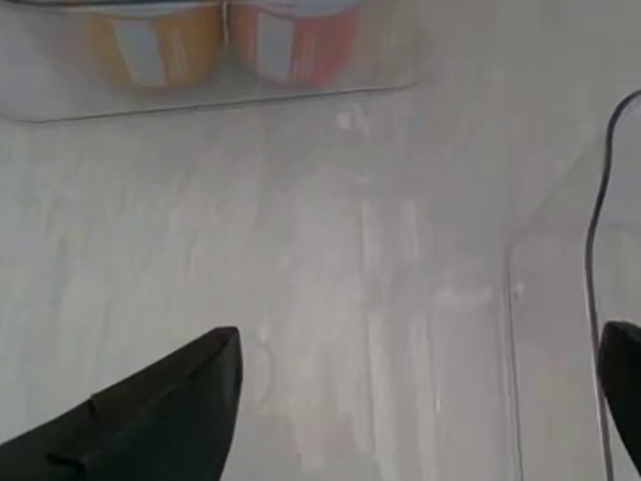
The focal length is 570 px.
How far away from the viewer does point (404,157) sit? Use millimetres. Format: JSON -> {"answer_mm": 303}
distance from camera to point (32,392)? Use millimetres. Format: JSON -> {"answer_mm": 243}
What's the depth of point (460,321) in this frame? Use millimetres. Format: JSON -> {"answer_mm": 274}
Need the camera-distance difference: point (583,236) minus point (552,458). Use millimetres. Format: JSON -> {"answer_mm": 44}
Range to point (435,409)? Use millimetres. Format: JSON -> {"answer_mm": 258}
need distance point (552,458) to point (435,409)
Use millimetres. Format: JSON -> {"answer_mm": 60}
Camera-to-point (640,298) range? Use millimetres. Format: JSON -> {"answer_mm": 289}
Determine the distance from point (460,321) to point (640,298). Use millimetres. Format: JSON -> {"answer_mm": 103}
